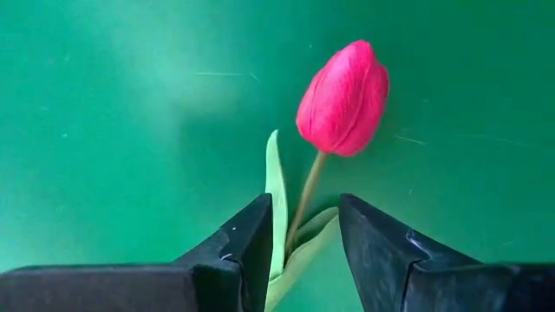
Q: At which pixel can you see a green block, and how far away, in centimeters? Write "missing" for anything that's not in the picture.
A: missing
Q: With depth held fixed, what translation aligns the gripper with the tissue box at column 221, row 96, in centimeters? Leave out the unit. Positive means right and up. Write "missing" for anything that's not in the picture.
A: missing
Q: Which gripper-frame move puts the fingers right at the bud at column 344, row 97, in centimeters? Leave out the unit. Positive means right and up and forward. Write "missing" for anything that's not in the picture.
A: +1.2, +4.2, +0.0
